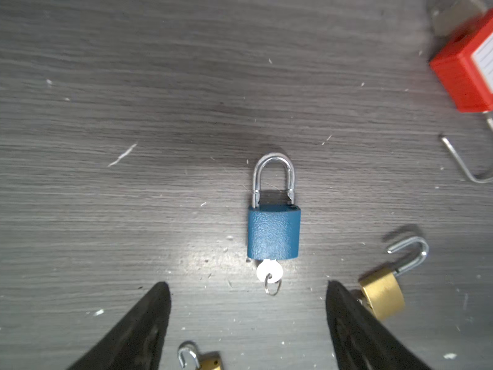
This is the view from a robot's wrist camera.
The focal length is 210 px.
Suppose the brass-coloured padlock at 380,288 slid a tiny bit right within the picture. Would its on-screen distance from the red lock grow? no
If the gripper moved left, as seen from its wrist camera, would that carry it toward the red lock? no
Trimming the picture from its left side, which would disappear sooner: the brass-coloured padlock at 380,288 or the blue padlock at 273,220? the blue padlock
